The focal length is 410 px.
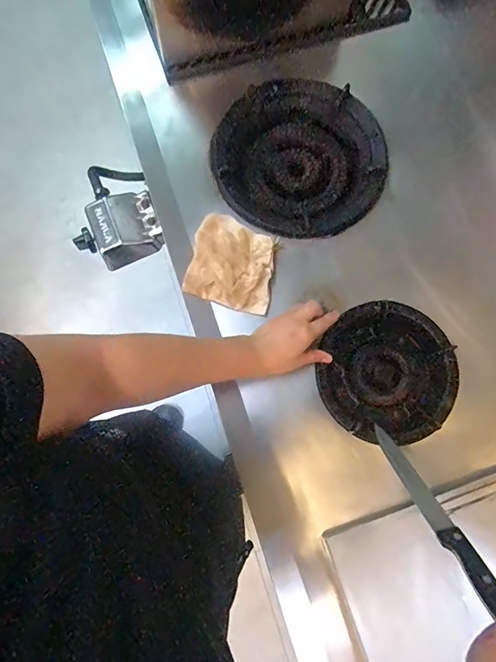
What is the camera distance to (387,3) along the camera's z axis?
75.5 centimetres

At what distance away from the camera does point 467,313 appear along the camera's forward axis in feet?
2.305

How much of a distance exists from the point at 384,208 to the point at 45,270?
1.285 meters

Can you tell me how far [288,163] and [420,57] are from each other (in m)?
0.323

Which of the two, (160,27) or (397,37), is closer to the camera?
(160,27)

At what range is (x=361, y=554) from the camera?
59.3 cm

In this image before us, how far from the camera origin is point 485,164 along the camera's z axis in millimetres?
709

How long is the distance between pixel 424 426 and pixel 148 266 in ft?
3.744

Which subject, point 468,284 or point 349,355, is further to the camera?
point 468,284

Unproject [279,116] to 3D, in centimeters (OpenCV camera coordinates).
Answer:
(5.4, -37.2, 71.2)

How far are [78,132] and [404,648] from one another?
1.805m

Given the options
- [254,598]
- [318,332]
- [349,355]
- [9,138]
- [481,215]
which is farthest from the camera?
[9,138]

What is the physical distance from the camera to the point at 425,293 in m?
0.722

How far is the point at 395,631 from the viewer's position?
557mm

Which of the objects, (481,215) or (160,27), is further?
(481,215)

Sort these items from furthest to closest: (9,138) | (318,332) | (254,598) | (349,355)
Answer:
1. (9,138)
2. (254,598)
3. (349,355)
4. (318,332)

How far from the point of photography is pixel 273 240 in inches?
24.36

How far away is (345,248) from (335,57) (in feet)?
1.163

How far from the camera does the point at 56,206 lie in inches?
61.55

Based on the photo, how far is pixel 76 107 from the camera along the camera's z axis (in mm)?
1604

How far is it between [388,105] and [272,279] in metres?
0.417

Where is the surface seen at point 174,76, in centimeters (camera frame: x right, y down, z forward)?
(-12.8, -44.5, 71.7)

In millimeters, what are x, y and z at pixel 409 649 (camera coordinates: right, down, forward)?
(213, 421, 543)
